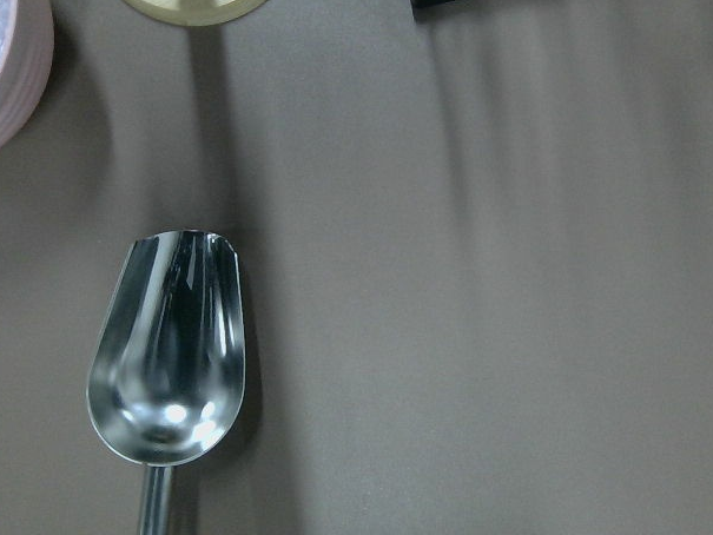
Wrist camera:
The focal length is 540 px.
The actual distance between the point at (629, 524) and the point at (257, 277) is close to 302 millimeters.
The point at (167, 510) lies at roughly 338 millimeters from the camera.
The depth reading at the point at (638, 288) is 362 millimeters.
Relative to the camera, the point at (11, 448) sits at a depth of 379 millimeters.
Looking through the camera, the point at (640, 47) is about 359 millimeters away.
